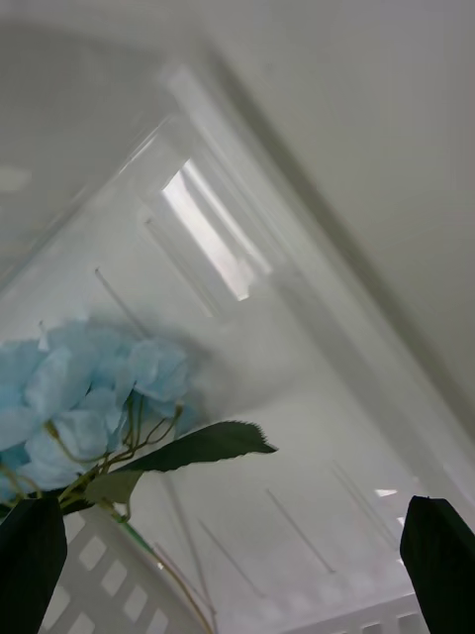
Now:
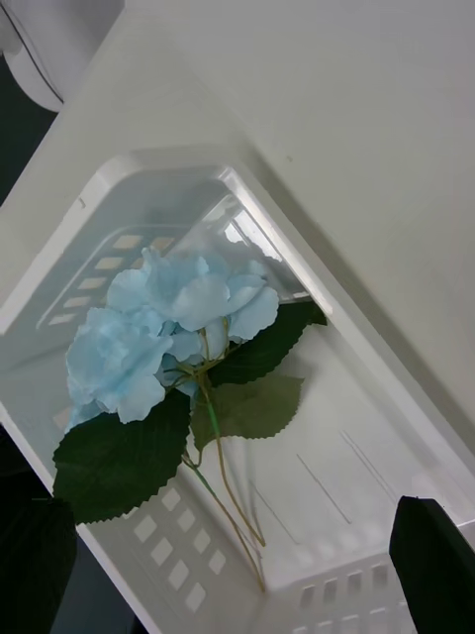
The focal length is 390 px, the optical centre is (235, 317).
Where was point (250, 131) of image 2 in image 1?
[214, 25]
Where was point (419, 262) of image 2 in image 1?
[449, 234]
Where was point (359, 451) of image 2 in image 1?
[351, 485]
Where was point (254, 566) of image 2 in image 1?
[206, 623]
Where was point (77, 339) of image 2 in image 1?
out of view
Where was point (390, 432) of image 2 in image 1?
[393, 462]
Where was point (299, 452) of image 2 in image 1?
[270, 487]
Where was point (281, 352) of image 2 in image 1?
moved
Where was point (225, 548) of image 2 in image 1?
[167, 605]
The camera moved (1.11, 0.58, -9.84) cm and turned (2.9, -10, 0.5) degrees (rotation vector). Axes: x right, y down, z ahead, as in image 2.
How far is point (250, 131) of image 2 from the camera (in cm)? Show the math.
Match in image 1: (214, 25)
Lens distortion: too large to triangulate
Depth by eye ≈ 30.1 cm
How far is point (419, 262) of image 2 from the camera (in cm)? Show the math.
Match in image 1: (449, 234)
Lens distortion: small
Corrected for the turn = (449, 234) rotated by (-2.9, 10, -0.5) degrees = (544, 243)
Shift in x = 544 − 419 = 125 px
Pixels from centre = 544 − 235 = 309 px
Depth = (focal length × move right − pixels from centre × move ahead) / shift = (390 × 1.11 − 309 × (-9.84)) / 125 = (432.9 − (-3040.56)) / 125 = 3473.46 / 125 = 27.8 cm
